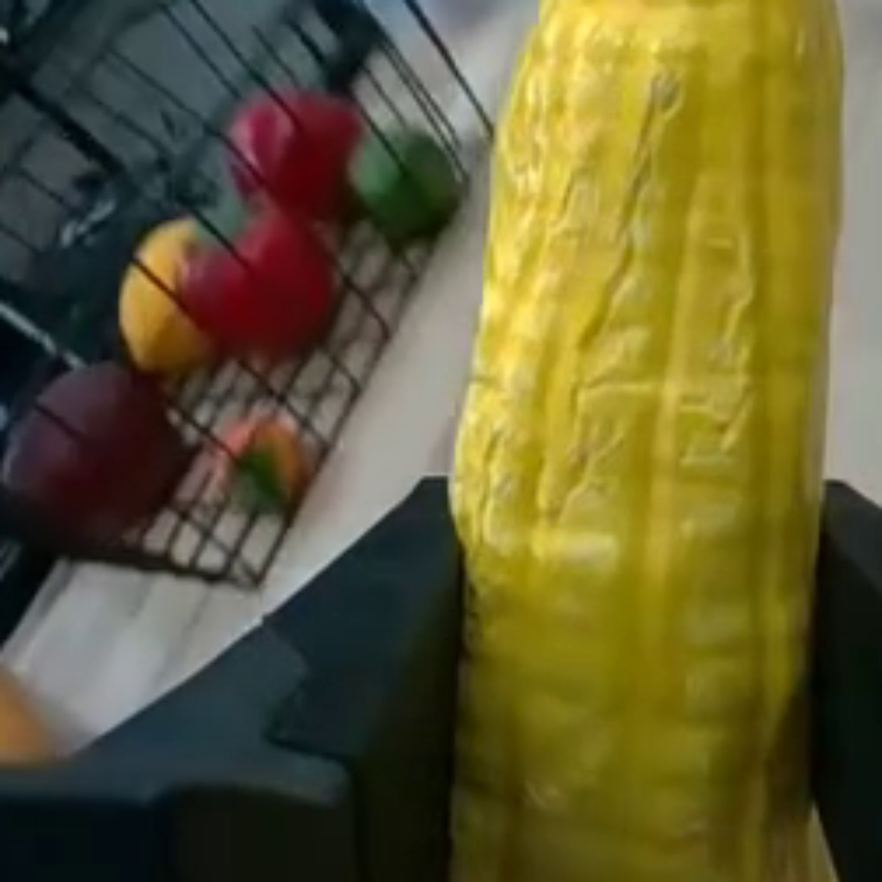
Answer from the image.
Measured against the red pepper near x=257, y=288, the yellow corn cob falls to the right in the image.
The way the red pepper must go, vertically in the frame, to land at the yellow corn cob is down.
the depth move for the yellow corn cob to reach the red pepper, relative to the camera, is farther
